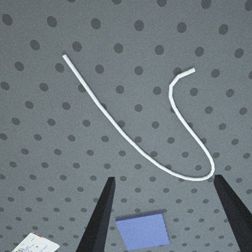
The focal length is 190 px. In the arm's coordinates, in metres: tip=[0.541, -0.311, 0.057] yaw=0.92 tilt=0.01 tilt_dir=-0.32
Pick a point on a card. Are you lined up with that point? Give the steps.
Card: at (33, 249)
Where the gripper would land: (156, 116)
Gap right in the image ≈ -0.213 m
Gap up in the image ≈ -0.242 m
Image right, in the arm's axes = (cos(yaw), sin(yaw)) = (cos(0.92), sin(0.92)) = (0.606, 0.796)
Image up, in the arm's axes = (-sin(yaw), cos(yaw)) = (-0.796, 0.606)
Move = gap right * image right + gap up * image up = -0.213 * (0.606, 0.796) + (-0.242) * (-0.796, 0.606) = (0.064, -0.316) m
Target = tip + move = (0.541, -0.311) + (0.064, -0.316) = (0.605, -0.627) m
Length of the move = sqrt(0.064^2 + (-0.316)^2) = 0.322 m
Lined up (within 0.02 m)? 0.322 >= 0.02, so no
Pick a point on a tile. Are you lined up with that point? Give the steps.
Tile: at (143, 230)
Where the gripper would land: (156, 116)
Gap right in the image ≈ -0.021 m
Gap up in the image ≈ -0.194 m
Image right, in the arm's axes = (cos(yaw), sin(yaw)) = (cos(0.92), sin(0.92)) = (0.606, 0.796)
Image up, in the arm's axes = (-sin(yaw), cos(yaw)) = (-0.796, 0.606)
Move = gap right * image right + gap up * image up = -0.021 * (0.606, 0.796) + (-0.194) * (-0.796, 0.606) = (0.142, -0.134) m
Target = tip + move = (0.541, -0.311) + (0.142, -0.134) = (0.683, -0.445) m
Length of the move = sqrt(0.142^2 + (-0.134)^2) = 0.195 m
Lined up (within 0.02 m)? 0.195 >= 0.02, so no
